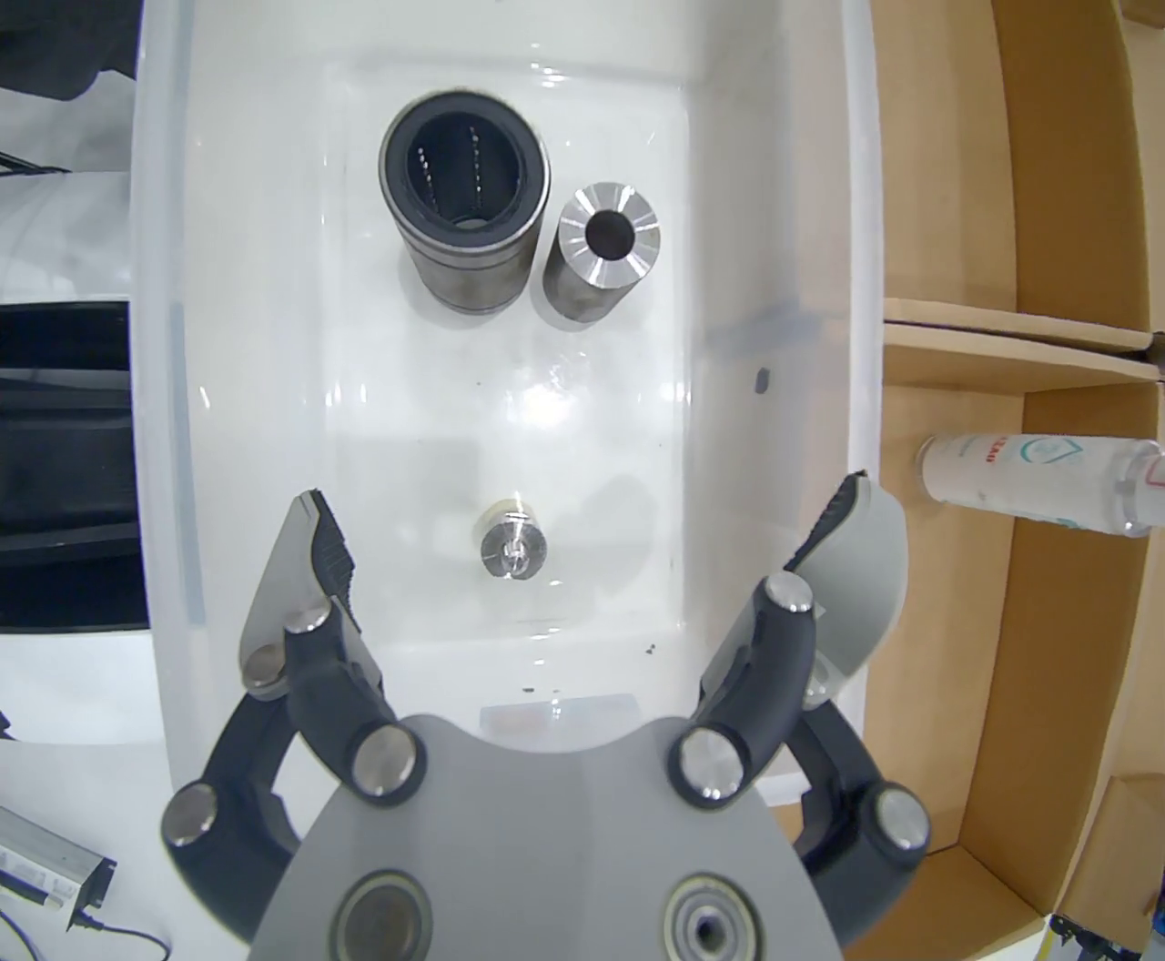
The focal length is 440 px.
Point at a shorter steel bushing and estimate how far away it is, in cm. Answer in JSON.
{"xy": [601, 249], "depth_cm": 16.4}
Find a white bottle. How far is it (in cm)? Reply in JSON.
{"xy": [1028, 483], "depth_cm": 17.9}
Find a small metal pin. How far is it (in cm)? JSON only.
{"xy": [512, 550], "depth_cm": 16.6}
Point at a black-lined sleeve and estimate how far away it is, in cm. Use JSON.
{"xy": [465, 209], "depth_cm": 17.2}
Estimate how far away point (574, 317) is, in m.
0.200
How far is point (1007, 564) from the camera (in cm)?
25.3
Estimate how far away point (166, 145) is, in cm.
9.3
